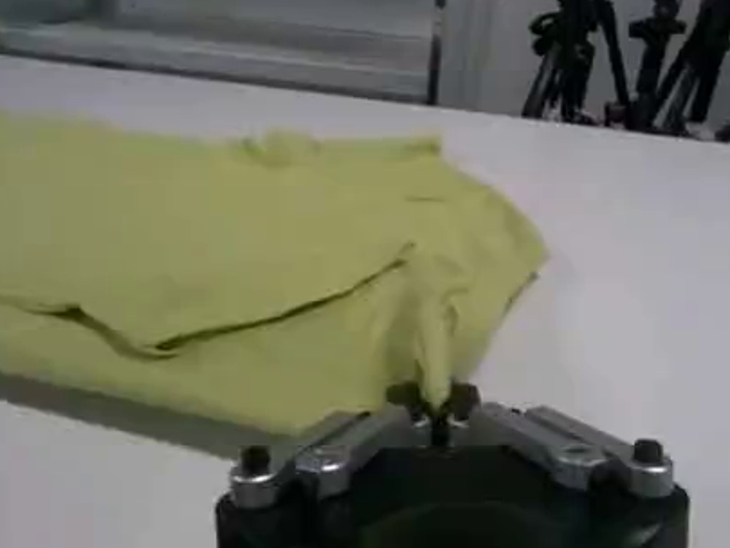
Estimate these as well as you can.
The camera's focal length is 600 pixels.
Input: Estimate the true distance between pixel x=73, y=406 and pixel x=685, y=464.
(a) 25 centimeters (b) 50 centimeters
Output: (a)
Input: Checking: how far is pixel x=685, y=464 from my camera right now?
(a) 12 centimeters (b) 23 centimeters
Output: (b)
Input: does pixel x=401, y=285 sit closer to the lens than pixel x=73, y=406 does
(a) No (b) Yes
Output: (a)
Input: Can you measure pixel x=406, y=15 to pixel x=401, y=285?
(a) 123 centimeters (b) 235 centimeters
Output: (a)
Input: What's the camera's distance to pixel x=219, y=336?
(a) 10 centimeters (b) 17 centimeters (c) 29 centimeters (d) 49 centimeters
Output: (c)
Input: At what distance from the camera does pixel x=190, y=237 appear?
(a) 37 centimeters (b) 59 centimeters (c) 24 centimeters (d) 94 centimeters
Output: (a)
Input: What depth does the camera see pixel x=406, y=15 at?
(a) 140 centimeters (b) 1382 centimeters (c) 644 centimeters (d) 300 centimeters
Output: (a)
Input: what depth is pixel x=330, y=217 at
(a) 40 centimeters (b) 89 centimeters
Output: (a)
